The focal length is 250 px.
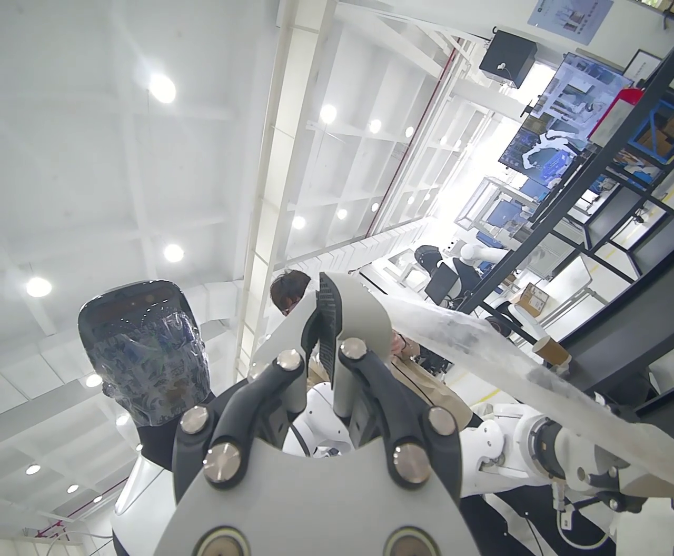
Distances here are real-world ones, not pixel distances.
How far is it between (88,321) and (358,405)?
1.364ft

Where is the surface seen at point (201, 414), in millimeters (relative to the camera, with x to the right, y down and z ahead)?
(-36, 39, 70)

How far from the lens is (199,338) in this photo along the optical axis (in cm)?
42.3

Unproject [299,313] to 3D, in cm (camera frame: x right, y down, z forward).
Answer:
(-1.3, 1.6, 10.8)

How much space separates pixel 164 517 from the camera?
1.027 feet

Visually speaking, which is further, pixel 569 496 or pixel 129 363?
pixel 129 363

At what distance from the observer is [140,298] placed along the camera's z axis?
1.227 feet

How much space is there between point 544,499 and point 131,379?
1.195m

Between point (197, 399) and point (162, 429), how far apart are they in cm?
6.0

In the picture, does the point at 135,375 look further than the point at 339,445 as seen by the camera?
No

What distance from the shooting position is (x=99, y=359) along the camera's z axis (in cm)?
33.4

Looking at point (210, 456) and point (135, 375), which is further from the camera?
point (135, 375)

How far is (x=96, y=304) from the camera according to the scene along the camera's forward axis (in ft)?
1.105

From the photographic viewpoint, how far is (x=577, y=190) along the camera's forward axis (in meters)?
0.463

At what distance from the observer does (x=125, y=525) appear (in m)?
0.308

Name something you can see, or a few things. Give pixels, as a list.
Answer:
- strip [474,337]

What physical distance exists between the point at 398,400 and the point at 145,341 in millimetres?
409

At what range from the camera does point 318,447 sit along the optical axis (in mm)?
477
